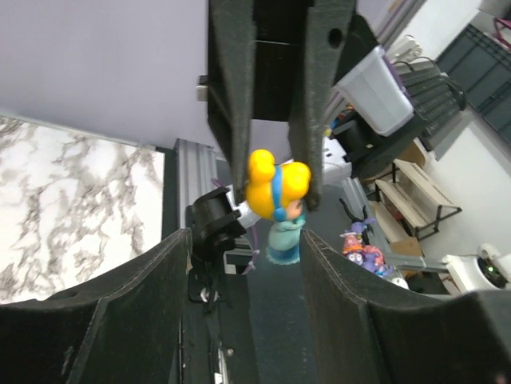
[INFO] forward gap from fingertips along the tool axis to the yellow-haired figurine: 0.9 cm.
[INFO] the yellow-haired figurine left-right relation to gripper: Right.
